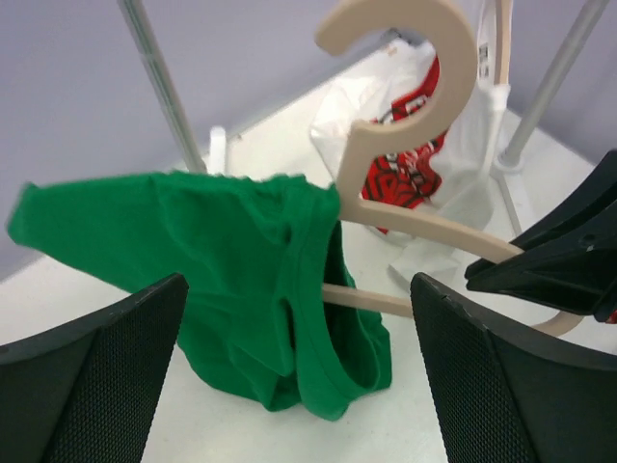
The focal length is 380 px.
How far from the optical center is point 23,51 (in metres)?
0.460

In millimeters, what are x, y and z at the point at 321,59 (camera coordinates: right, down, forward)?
(15, -373, 797)

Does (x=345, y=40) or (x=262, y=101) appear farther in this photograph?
(x=262, y=101)

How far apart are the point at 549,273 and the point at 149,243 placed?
269 millimetres

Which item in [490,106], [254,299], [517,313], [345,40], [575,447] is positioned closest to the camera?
[575,447]

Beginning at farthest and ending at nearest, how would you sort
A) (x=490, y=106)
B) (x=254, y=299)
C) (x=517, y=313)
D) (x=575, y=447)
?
(x=517, y=313) > (x=490, y=106) > (x=254, y=299) > (x=575, y=447)

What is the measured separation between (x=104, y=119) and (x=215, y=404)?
0.461 meters

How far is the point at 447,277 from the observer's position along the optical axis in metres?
0.561

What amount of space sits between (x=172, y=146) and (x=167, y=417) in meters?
0.460

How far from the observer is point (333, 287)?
289 millimetres

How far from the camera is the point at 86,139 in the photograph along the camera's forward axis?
0.582 m

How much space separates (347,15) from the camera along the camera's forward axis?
5.96 inches

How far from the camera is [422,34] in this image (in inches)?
6.07

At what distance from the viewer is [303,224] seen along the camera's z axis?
208 millimetres

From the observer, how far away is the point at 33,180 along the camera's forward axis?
57.3cm

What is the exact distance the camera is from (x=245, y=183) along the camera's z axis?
0.227 metres

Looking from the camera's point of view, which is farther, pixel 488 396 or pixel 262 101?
pixel 262 101

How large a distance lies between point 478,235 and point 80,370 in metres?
0.227

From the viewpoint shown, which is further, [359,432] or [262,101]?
[262,101]

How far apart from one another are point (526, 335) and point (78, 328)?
111 millimetres

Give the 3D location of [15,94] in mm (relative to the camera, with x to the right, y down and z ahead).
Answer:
(-389, -183, 484)

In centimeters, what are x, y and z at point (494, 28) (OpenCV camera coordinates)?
(20.6, -23.6, 42.6)

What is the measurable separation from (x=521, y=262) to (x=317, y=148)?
51.4 centimetres
